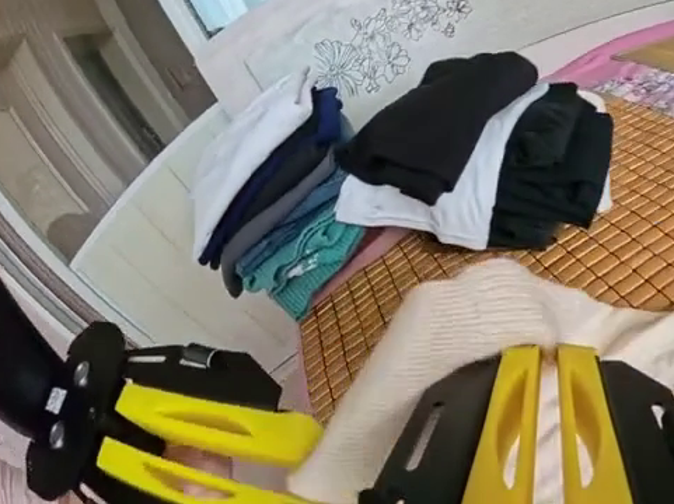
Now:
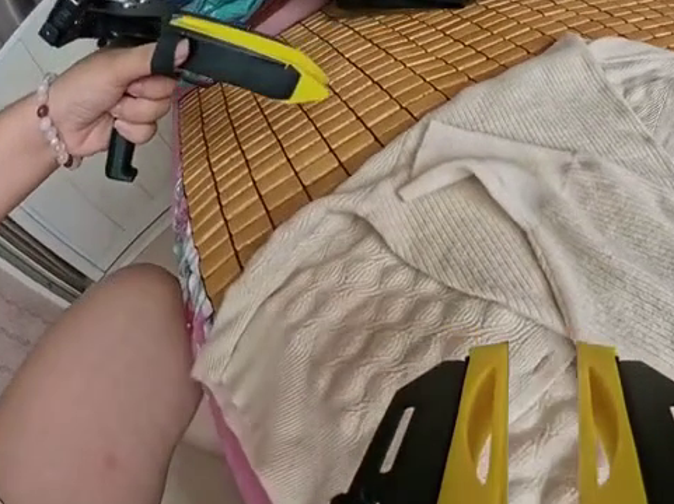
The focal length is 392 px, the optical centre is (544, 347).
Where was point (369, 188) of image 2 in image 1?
out of view
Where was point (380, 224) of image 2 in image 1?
out of view
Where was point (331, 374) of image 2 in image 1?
out of view
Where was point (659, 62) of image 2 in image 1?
out of view
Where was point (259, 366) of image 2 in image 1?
out of view
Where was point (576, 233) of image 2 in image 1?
out of view
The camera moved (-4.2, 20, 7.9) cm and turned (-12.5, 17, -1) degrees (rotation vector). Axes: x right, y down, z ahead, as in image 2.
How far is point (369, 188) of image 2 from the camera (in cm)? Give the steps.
Match in image 1: out of view, so can't triangulate
Estimated depth: about 27.4 cm
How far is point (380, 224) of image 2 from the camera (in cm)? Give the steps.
Match in image 1: out of view, so can't triangulate
Estimated depth: about 26.0 cm
